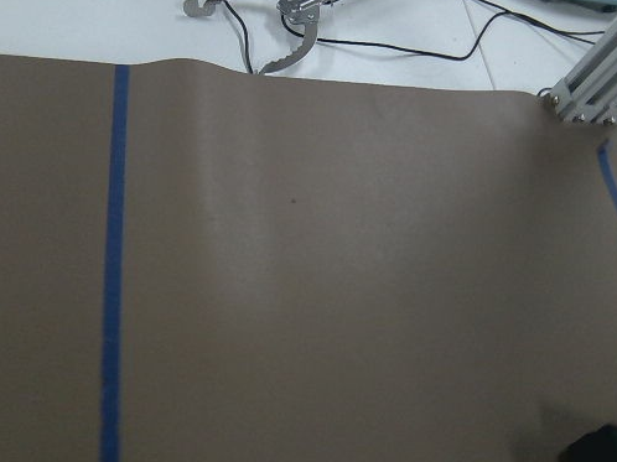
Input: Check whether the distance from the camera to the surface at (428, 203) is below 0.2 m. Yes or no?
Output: no
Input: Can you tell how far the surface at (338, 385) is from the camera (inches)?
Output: 13.9 in
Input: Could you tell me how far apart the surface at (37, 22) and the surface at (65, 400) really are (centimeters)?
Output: 40.7 cm
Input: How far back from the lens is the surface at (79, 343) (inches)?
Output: 13.0 in
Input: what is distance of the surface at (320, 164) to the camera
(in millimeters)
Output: 427 mm
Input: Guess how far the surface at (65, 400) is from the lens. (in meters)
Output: 0.314 m
